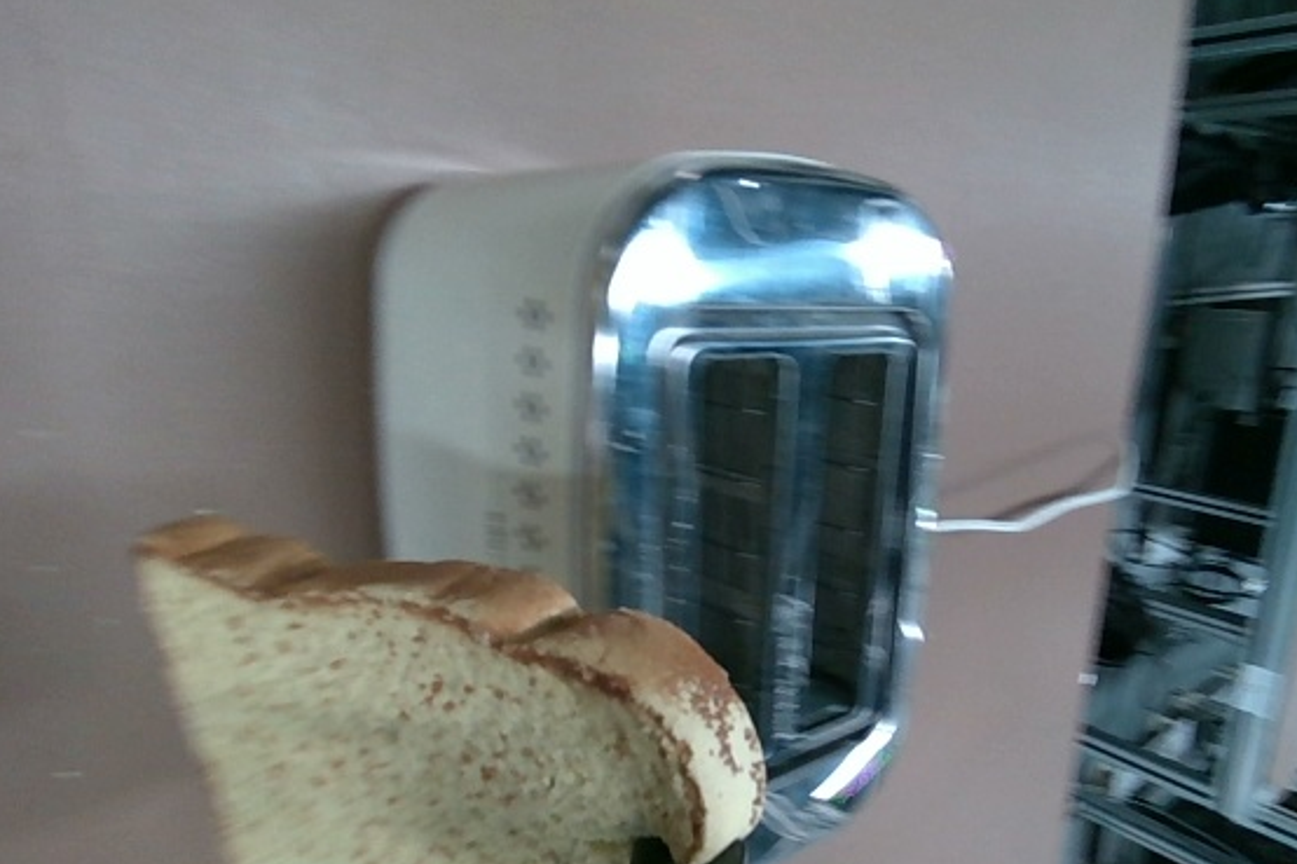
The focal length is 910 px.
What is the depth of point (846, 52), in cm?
49.8
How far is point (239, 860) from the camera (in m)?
0.195
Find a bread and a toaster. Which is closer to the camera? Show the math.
Bread: pixel (438, 750), depth ≈ 16.5 cm
Toaster: pixel (656, 378), depth ≈ 25.1 cm
Depths: 16.5 < 25.1
Closer: bread
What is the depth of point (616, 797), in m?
0.152
